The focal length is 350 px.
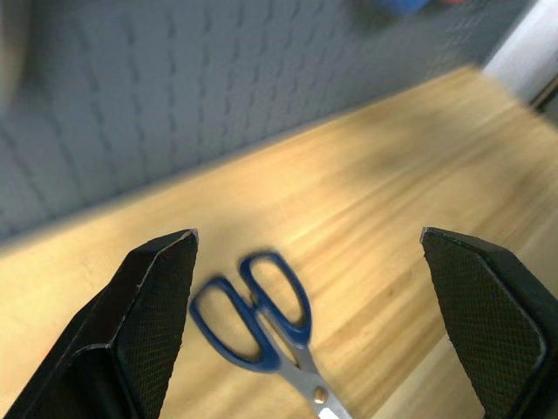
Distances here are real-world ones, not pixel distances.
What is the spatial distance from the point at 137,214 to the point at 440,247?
231mm

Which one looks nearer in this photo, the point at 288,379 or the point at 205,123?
the point at 288,379

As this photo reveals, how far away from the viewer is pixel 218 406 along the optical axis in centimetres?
20.4

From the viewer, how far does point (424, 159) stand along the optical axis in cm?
37.1

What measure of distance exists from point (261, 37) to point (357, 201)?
160 mm

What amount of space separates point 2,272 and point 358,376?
24.6 centimetres

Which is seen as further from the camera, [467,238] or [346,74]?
[346,74]

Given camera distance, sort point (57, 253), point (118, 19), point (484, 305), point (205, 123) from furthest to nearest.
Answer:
point (205, 123) → point (57, 253) → point (118, 19) → point (484, 305)

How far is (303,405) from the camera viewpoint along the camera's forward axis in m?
0.214

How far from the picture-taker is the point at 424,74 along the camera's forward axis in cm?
48.4

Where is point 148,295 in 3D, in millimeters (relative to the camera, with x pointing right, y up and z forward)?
(-27, -17, 70)

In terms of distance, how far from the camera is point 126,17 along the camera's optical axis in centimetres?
19.0

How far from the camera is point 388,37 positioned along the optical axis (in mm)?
363

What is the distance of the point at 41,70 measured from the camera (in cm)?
18.3

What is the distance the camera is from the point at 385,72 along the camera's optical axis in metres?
0.418

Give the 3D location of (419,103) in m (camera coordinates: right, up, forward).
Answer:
(0.176, 0.136, 0.428)

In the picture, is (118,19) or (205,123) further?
(205,123)

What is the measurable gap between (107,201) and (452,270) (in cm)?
26.8

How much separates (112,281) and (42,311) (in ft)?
0.625

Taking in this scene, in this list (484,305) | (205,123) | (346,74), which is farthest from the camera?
(346,74)

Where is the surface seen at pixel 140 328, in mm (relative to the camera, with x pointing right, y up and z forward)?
(-27, -23, 67)

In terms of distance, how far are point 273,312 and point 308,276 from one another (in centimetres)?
4.1

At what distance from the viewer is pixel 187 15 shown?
211 millimetres
